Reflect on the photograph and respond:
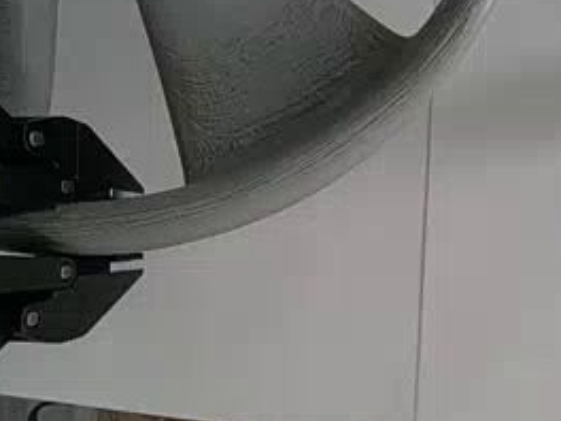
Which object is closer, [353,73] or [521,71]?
[353,73]

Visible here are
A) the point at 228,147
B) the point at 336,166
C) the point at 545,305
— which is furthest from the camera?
the point at 545,305

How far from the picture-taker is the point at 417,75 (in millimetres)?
125

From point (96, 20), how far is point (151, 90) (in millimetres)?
84

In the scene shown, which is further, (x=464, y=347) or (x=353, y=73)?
(x=464, y=347)

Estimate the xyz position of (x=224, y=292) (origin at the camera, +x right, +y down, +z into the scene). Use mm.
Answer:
(-45, 67, 379)

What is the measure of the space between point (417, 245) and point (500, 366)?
4.31 inches

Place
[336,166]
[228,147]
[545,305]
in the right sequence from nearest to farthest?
[336,166] → [228,147] → [545,305]

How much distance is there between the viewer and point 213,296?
0.381 m

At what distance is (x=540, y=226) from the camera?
0.320 meters

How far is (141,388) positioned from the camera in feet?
1.293

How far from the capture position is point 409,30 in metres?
0.350

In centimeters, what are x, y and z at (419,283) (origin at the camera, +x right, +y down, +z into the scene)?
(10.7, 5.6, 34.0)

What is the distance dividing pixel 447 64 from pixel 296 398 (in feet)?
0.996

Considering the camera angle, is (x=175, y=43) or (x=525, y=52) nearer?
(x=175, y=43)

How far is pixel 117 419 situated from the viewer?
764 millimetres

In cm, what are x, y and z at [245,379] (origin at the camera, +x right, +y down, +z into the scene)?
(-2.8, 13.7, 37.1)

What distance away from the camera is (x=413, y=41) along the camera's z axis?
13.6 centimetres

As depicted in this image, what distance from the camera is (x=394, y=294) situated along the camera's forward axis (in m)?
0.345

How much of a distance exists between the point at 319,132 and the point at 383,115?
0.018 m

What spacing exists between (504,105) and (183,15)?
0.874 feet

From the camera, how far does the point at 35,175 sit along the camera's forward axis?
0.383 ft

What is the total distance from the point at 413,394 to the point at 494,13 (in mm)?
295
